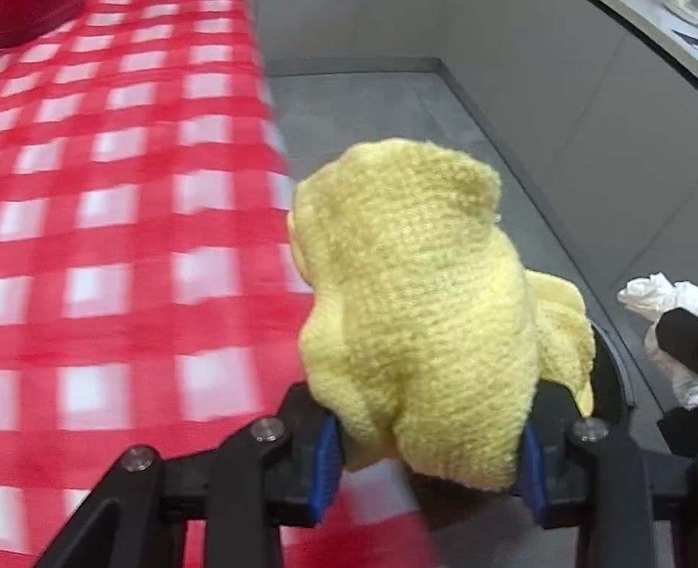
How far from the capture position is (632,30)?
33.81 inches

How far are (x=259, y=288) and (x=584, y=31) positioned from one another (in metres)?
1.320

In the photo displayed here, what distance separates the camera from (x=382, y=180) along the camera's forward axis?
86 millimetres

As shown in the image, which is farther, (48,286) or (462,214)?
(48,286)

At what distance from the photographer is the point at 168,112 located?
277mm

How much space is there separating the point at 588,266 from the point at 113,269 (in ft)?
4.673

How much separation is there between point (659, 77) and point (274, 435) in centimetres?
121.7

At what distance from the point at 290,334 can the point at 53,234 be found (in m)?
0.152

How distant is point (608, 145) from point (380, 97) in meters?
1.026

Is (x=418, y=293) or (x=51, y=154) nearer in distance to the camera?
(x=418, y=293)

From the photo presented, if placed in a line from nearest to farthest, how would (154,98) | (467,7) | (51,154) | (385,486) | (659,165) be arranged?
1. (385,486)
2. (51,154)
3. (154,98)
4. (659,165)
5. (467,7)

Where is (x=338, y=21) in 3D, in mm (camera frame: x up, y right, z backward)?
(1082, -80, -1625)

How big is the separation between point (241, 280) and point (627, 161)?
1.208 m

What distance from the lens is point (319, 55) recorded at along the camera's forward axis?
69.07 inches

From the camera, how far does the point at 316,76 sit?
1.833 m

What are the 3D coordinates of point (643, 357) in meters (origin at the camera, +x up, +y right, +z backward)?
(-0.255, 0.894, -1.147)

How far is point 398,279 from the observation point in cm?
8.3

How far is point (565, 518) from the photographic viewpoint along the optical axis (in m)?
0.064

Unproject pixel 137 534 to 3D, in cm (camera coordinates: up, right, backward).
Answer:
(-4.0, -3.5, -5.7)

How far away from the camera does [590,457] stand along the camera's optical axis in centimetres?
6.7

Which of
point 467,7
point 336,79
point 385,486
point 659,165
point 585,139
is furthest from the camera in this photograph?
point 336,79

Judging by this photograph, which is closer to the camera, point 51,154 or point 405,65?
point 51,154

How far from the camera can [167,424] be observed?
17.1cm
